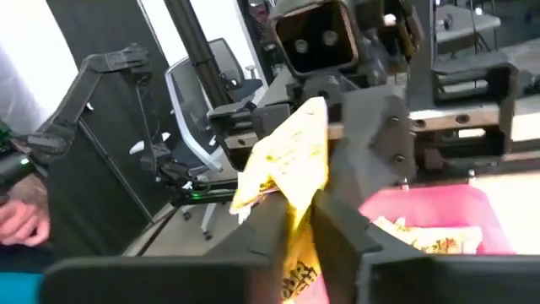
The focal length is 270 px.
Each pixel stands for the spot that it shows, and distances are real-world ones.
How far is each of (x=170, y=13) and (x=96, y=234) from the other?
1991 millimetres

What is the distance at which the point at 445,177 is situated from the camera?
1.576ft

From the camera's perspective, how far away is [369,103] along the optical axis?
142 millimetres

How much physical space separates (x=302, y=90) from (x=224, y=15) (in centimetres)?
342.8

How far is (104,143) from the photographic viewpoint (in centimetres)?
197.8

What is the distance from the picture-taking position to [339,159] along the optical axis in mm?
127

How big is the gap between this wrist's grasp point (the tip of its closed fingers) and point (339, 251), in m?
0.040

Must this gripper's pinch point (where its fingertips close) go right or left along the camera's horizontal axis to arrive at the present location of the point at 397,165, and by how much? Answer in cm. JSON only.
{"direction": "right", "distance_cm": 6.0}

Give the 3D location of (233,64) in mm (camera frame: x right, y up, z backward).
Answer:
(-496, 1030, -3226)

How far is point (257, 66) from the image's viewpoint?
3.443 m

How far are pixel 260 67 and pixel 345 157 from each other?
3477mm

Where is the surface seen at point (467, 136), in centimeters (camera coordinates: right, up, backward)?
(11.4, 0.9, -16.2)

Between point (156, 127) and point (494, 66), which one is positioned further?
point (156, 127)

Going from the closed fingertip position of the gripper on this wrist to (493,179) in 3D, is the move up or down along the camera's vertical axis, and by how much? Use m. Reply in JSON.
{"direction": "down", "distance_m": 0.028}

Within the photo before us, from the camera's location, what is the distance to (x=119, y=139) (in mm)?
2069

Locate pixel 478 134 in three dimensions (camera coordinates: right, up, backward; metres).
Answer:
(0.119, 0.010, -0.159)

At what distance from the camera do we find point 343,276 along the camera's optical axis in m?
0.069

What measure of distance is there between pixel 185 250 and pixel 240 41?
2474mm

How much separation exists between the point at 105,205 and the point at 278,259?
2.308 metres

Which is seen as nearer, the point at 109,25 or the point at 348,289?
the point at 348,289

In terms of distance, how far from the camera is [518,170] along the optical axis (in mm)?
458

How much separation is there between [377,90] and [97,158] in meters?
2.233

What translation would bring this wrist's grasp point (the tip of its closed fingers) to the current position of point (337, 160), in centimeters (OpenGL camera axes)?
(1.8, 1.5, -1.7)

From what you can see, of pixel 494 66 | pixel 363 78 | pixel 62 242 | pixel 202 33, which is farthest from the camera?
pixel 62 242

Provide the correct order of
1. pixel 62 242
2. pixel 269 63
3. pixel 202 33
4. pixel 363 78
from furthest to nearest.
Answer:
pixel 269 63 > pixel 62 242 > pixel 202 33 > pixel 363 78

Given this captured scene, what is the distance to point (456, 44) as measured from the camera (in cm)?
77.1
